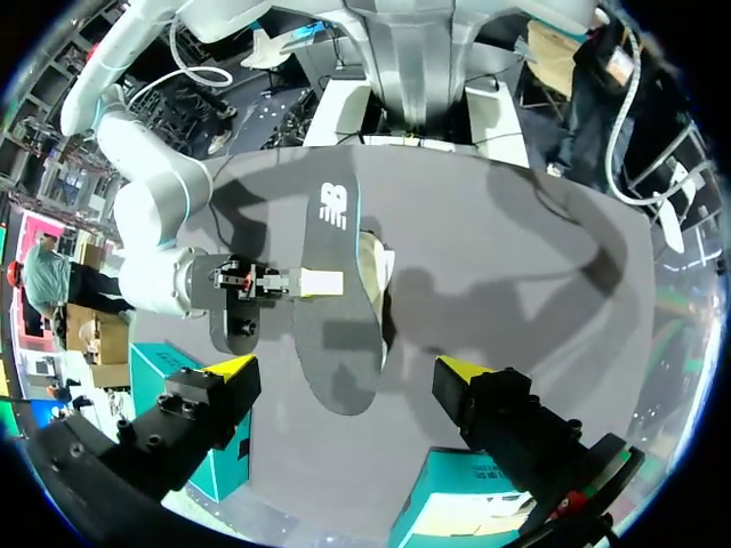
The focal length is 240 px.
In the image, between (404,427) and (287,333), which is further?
(287,333)

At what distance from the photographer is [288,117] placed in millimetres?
1303

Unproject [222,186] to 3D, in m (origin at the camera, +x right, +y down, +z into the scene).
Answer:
(-0.391, -0.251, 0.594)

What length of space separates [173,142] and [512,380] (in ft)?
9.209

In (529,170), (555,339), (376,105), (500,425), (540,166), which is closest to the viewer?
(500,425)

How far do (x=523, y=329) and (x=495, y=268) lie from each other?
0.428 feet

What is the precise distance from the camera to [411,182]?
1.534ft

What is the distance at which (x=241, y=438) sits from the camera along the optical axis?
414 millimetres

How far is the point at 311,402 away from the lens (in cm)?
43.3

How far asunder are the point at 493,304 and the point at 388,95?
0.737m

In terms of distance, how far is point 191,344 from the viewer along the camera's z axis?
52.9 cm

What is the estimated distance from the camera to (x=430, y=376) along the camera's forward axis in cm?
39.4

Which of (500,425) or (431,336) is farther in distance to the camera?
(431,336)

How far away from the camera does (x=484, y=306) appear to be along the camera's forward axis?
15.49 inches

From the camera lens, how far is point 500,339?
0.375 m

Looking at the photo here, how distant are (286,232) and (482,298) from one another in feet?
1.391

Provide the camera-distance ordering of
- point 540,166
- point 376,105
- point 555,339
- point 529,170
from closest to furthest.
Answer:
point 555,339 → point 529,170 → point 376,105 → point 540,166

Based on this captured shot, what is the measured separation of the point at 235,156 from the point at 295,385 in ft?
2.125

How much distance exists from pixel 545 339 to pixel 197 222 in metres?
0.919

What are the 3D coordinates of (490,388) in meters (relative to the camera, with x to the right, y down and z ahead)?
(0.046, 0.039, 0.066)

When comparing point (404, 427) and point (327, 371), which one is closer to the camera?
point (327, 371)

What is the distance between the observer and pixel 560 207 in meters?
0.380

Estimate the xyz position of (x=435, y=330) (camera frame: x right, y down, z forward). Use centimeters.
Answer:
(14.1, 10.3, 40.7)
